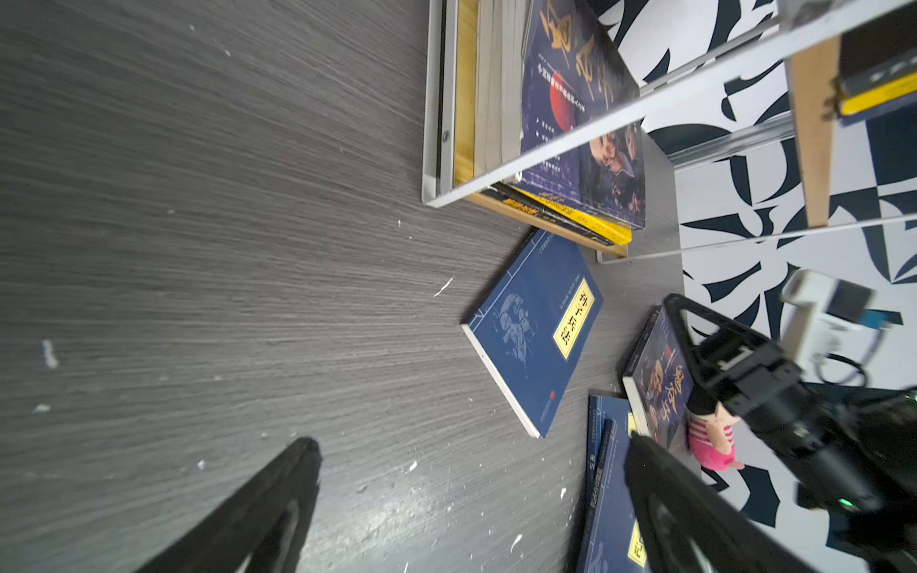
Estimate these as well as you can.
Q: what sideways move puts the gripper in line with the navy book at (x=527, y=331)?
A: 0.056 m to the right.
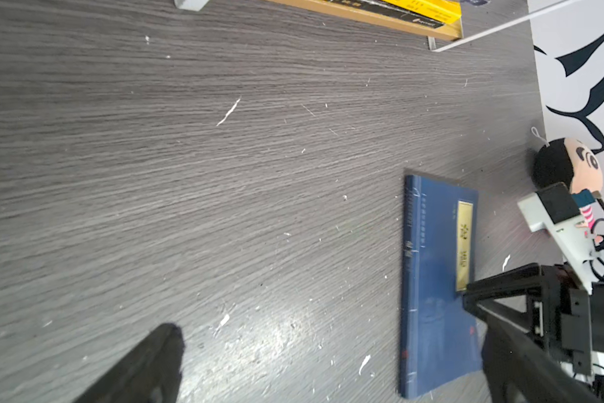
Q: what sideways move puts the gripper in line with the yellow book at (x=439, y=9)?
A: 0.091 m to the right.
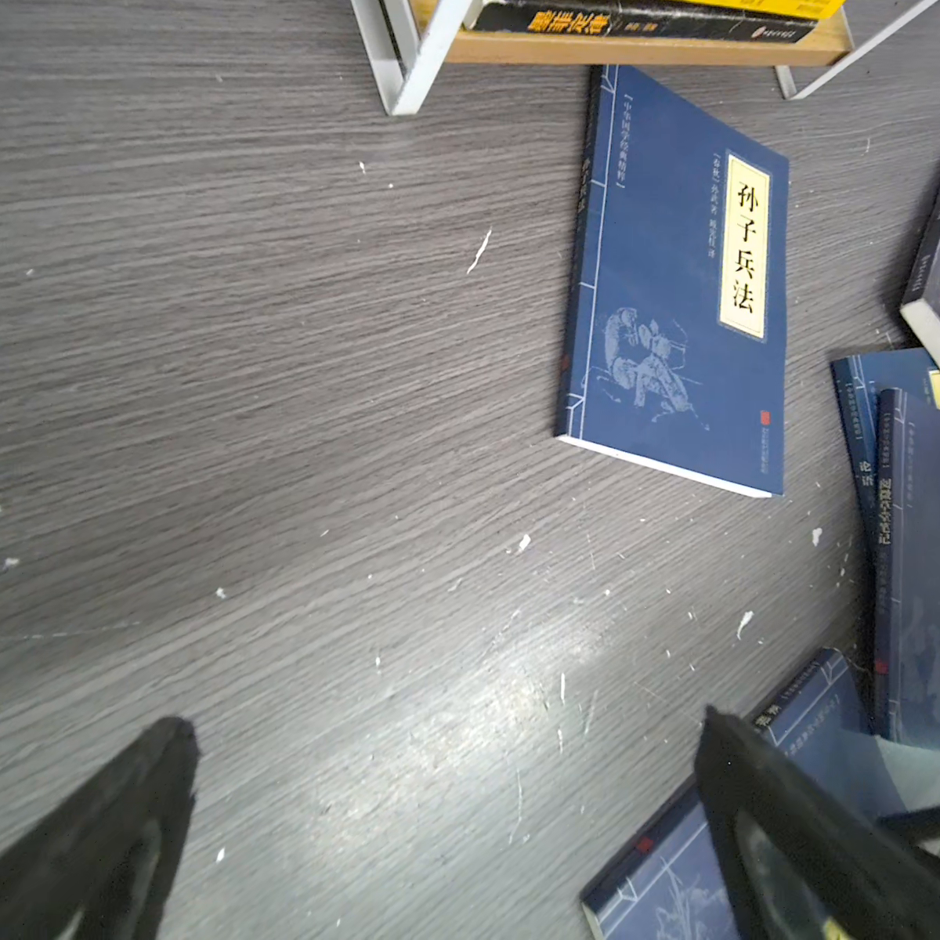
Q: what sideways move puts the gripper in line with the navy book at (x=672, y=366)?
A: 0.112 m to the right.
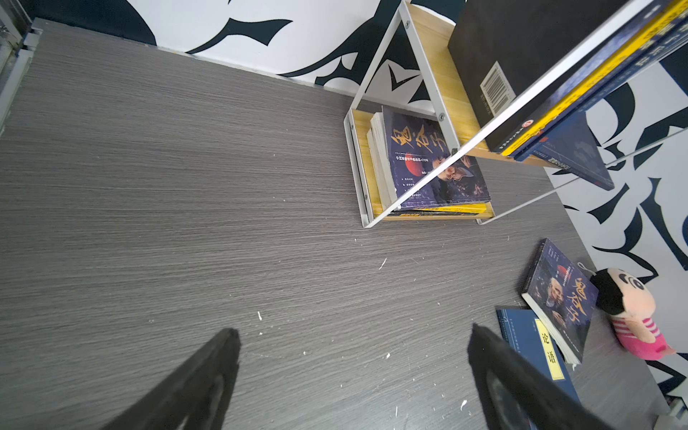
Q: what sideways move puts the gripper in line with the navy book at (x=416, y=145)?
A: 0.106 m to the right.
